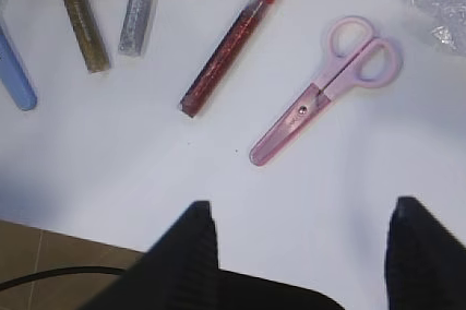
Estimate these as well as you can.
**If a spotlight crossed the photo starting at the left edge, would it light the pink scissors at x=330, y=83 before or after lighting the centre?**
After.

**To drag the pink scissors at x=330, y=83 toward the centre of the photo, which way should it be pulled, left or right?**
Left.

